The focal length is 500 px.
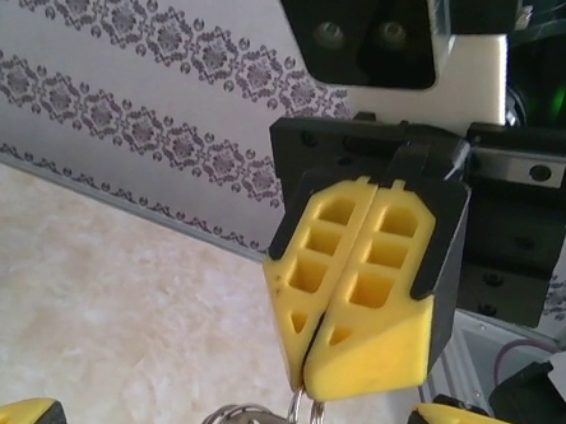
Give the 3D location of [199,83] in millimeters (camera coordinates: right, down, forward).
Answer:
(-107, -164, 644)

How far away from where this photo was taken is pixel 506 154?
16.6 cm

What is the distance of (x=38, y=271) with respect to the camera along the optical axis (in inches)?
19.57

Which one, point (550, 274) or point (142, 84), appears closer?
point (550, 274)

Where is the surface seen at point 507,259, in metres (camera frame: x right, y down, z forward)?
(0.077, 0.016, 0.179)

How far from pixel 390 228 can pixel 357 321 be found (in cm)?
3.4

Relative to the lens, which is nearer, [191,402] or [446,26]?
[446,26]

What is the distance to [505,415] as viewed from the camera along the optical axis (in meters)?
0.459

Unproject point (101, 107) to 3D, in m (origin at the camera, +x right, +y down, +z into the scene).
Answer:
(-0.246, -0.141, 0.665)

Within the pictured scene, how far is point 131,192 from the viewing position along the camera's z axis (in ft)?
2.389

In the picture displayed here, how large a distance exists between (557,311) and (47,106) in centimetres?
79.9

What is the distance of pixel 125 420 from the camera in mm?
406

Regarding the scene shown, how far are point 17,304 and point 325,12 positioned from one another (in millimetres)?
434

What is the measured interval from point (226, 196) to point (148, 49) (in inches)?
8.82

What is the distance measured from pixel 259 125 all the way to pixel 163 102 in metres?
0.129

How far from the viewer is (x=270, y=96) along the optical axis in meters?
0.648

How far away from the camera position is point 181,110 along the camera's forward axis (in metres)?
0.663

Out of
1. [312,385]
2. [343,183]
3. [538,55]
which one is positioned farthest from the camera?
[538,55]

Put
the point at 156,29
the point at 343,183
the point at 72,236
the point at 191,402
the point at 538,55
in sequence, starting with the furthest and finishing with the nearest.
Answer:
the point at 156,29, the point at 72,236, the point at 191,402, the point at 538,55, the point at 343,183

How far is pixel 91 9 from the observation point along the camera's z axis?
0.604m

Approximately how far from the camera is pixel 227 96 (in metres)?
0.650

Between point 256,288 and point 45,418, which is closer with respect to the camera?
point 45,418

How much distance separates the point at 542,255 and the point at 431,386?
489 mm
